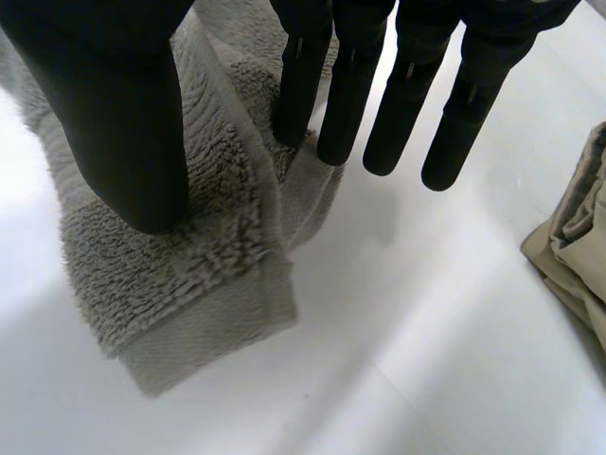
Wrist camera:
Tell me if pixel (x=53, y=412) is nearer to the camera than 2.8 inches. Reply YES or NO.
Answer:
NO
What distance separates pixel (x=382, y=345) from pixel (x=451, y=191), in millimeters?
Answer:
~116 millimeters
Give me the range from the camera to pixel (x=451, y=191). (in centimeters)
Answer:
~23.8 centimeters
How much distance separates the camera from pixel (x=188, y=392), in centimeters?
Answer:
~14.0 centimeters
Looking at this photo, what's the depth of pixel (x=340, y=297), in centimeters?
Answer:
~17.6 centimeters
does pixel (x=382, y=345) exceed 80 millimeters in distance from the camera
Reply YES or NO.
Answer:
YES
